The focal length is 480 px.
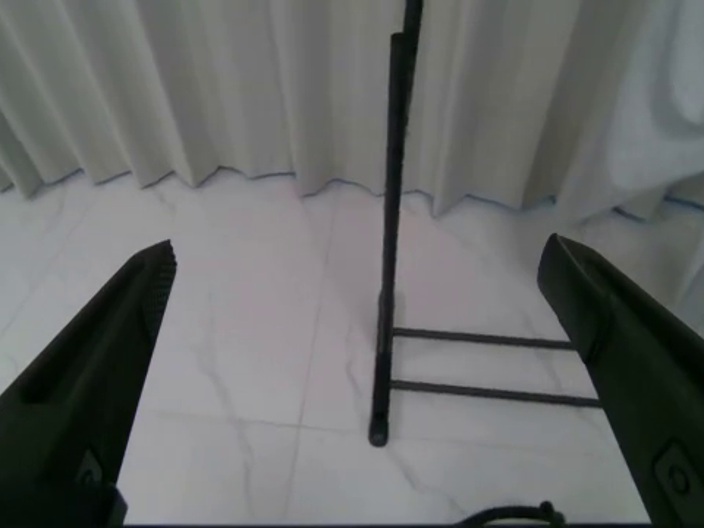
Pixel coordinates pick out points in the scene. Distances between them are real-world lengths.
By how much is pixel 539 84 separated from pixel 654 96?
565 mm

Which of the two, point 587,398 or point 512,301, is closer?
point 587,398

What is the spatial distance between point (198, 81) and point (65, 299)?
28.74 inches

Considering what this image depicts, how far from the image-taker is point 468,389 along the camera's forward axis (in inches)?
43.16

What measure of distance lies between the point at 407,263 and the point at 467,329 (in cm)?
26.1

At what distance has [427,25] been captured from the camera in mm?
1169

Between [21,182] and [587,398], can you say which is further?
[21,182]

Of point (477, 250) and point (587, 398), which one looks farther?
point (477, 250)

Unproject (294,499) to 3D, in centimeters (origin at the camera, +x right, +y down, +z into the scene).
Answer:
(-11.6, 46.9, 93.6)

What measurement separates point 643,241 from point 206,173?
1346 millimetres

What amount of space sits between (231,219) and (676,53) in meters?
1.179

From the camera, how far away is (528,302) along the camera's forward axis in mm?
1271

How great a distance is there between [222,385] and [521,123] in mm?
1043

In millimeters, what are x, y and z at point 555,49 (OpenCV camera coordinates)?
(479, -509, 1162)

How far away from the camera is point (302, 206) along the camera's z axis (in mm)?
1541

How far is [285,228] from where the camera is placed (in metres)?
1.471

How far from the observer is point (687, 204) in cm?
154.5

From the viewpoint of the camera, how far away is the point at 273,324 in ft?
4.031

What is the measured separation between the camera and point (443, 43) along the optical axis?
1194 mm

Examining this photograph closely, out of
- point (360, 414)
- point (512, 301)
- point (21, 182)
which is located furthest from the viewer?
point (21, 182)

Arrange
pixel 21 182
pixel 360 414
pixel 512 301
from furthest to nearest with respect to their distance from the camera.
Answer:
pixel 21 182 → pixel 512 301 → pixel 360 414

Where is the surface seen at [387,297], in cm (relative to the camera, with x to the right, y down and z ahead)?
(7.0, 6.7, 96.3)

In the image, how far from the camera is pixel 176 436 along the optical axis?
3.359 ft
